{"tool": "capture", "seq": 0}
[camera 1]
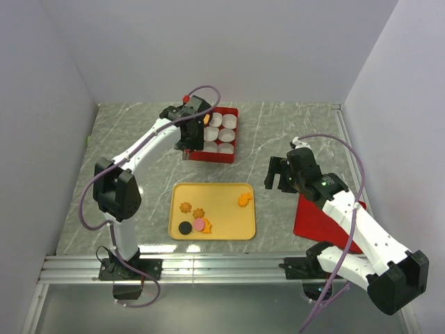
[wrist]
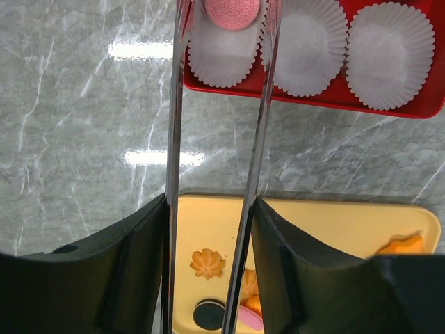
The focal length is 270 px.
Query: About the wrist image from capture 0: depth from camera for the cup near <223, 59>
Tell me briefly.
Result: Depth: 248 millimetres.
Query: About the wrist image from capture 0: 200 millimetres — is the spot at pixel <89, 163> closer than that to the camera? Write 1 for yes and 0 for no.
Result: 0
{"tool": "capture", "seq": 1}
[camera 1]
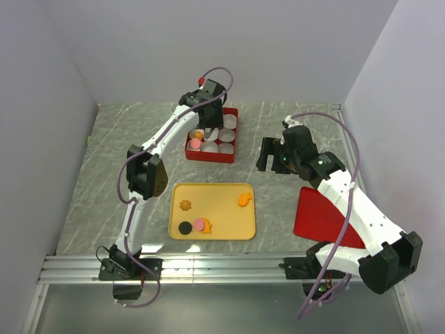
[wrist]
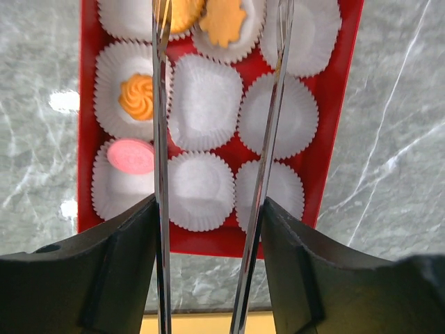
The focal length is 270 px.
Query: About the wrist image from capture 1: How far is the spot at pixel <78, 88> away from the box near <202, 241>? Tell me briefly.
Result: Around 183 millimetres, point to point.
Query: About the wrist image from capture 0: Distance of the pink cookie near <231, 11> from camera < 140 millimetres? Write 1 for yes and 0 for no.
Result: 0
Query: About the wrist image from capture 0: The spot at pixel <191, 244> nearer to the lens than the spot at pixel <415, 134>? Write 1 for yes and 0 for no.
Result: 0
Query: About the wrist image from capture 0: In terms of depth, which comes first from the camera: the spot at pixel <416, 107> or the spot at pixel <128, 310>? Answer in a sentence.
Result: The nearer one is the spot at pixel <128, 310>.
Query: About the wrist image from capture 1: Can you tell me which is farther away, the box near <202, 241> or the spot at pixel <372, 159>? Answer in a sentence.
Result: The spot at pixel <372, 159> is further away.
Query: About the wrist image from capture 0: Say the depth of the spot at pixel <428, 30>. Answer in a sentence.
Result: Its depth is about 211 millimetres.
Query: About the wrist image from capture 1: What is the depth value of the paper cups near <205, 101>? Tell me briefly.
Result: Looks like 236 millimetres.
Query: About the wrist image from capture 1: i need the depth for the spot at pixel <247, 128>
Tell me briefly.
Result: Estimated at 246 millimetres.
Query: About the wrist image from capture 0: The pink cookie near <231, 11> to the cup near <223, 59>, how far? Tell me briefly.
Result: Estimated: 41 millimetres.
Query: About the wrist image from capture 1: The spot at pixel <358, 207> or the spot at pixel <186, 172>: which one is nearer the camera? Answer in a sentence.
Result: Pretty sure it's the spot at pixel <186, 172>.
